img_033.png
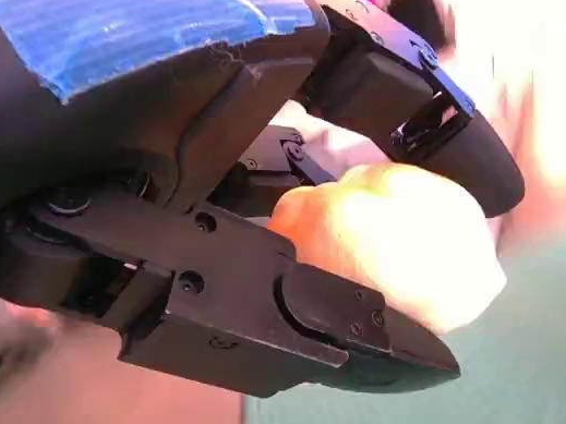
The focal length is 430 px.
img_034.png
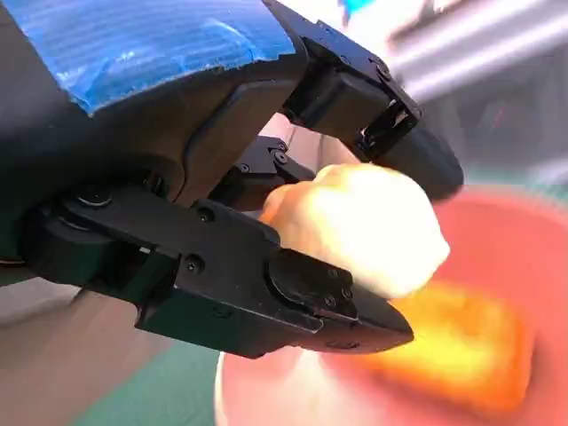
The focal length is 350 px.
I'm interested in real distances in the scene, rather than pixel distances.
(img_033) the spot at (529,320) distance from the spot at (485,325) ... 3.3 cm
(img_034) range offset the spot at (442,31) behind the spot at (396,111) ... 63.7 cm
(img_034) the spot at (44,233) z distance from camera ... 6.6 cm
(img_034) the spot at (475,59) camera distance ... 78.7 cm
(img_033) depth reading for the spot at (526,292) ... 35.2 cm
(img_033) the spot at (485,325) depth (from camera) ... 33.8 cm
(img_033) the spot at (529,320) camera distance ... 32.0 cm
